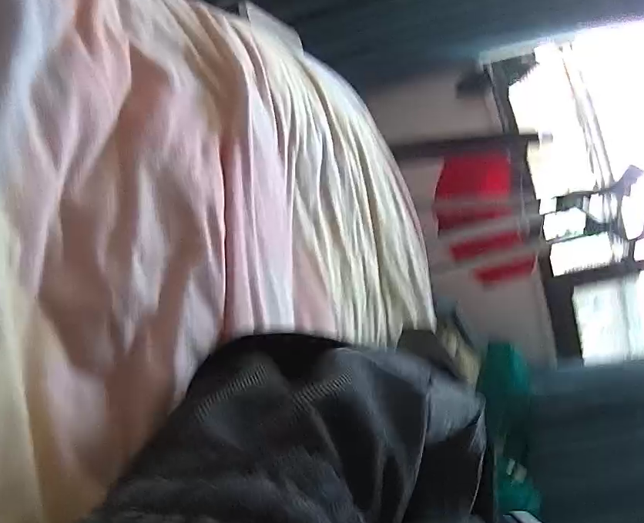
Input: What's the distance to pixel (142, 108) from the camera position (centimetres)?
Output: 27.2
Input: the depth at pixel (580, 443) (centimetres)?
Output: 194.7
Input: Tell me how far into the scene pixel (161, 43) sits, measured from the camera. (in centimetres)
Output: 31.4
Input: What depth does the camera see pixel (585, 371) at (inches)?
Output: 76.3
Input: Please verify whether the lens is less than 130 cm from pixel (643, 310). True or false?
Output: false
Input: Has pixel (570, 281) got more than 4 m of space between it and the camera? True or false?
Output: false
